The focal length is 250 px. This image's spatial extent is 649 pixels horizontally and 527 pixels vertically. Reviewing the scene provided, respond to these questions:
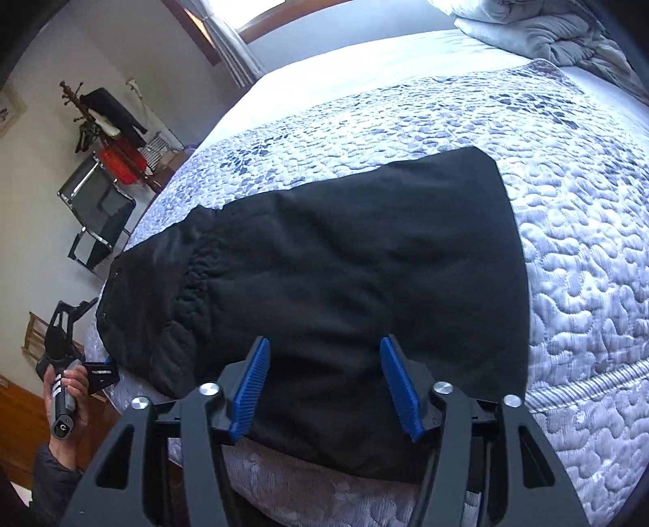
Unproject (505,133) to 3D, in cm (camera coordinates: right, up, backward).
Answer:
(23.5, 18.6, -22.0)

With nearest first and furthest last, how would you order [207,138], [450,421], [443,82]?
[450,421] < [443,82] < [207,138]

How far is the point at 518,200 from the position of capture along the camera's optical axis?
6.65 inches

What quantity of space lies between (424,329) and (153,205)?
834 millimetres

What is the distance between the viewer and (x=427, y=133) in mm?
280

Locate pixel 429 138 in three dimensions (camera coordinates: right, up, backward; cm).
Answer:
(13.8, 18.1, -26.9)

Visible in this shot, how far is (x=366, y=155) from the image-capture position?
300mm

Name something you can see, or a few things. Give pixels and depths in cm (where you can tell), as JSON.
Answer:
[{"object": "black pants", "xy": [345, 291], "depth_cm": 16.7}, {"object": "quilted bed", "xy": [588, 283]}]

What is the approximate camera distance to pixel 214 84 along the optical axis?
1577 mm

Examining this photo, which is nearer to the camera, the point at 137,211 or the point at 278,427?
the point at 278,427

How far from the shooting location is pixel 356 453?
122mm

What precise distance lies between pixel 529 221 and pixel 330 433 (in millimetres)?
224

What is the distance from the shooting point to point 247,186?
0.392 metres

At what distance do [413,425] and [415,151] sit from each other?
296 millimetres

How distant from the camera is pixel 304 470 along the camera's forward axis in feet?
0.487

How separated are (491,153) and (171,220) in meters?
0.591

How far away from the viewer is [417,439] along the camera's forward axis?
0.061m

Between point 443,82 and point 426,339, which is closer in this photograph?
point 426,339
